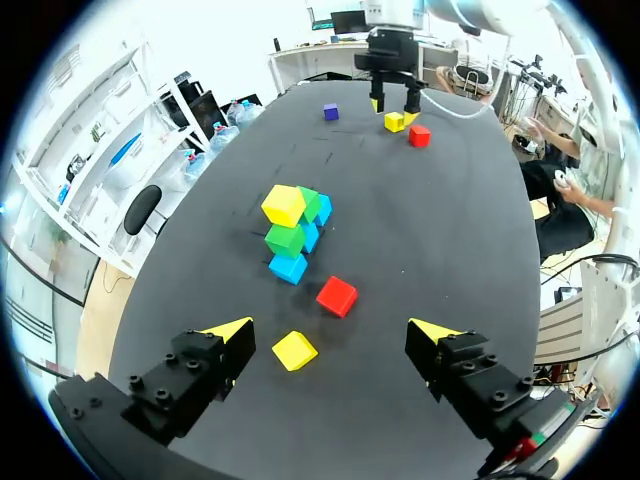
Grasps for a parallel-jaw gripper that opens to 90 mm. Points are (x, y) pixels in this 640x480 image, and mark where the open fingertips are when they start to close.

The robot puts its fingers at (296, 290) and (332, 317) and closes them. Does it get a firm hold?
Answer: No

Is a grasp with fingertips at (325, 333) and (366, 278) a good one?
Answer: Yes

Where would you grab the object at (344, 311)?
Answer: [[318, 288], [359, 312]]

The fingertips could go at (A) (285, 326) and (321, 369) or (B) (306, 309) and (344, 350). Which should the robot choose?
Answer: A

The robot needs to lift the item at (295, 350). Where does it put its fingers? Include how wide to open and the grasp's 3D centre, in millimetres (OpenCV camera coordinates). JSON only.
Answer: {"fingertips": [[280, 366], [317, 336]], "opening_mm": 54, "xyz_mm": [-33, 114, 202]}

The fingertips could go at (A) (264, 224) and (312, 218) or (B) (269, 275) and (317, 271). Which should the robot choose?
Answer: A

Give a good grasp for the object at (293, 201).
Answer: [[268, 221], [305, 227]]

